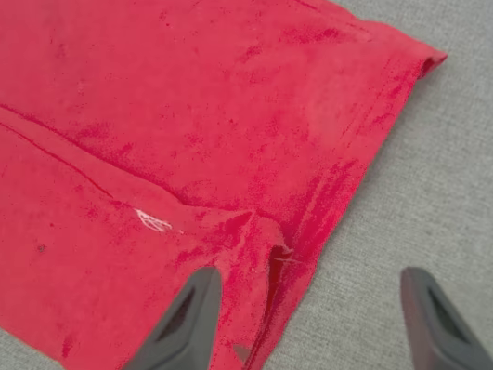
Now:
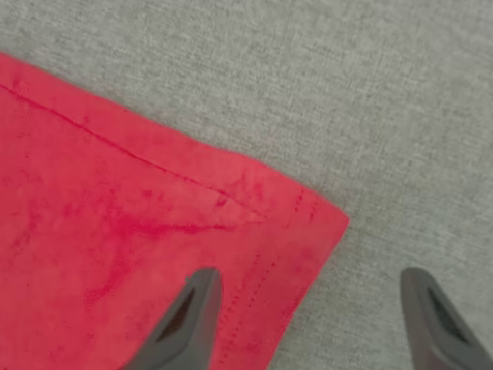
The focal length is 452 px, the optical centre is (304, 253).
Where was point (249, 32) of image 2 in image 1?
[377, 16]
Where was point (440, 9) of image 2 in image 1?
[490, 10]
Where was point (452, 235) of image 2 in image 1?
out of view
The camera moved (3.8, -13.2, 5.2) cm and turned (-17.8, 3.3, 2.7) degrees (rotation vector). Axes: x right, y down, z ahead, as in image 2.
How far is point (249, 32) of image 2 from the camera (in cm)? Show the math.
Match in image 1: (377, 16)
Lens distortion: small
With the camera's turn undone = (377, 16) rotated by (17.8, -3.3, -2.7) degrees = (348, -207)
Shift in y = -207 - 32 = -239 px
Pixels from centre = -207 - 253 = -460 px
Depth = (focal length · move down - pixels from centre · move ahead) / shift = (452 · (-13.2) - (-460) · 5.2) / (-239) = (-5966.4 - (-2392)) / (-239) = -3574.4 / (-239) = 15.0 cm
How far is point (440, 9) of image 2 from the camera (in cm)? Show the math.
Match in image 1: (490, 10)
Lens distortion: small
With the camera's turn undone = (490, 10) rotated by (17.8, -3.3, -2.7) degrees = (487, -217)
Shift in y = -217 - 9 = -226 px
Pixels from centre = -217 - 253 = -470 px
Depth = (focal length · move down - pixels from centre · move ahead) / shift = (452 · (-13.2) - (-470) · 5.2) / (-226) = (-5966.4 - (-2444)) / (-226) = -3522.4 / (-226) = 15.6 cm
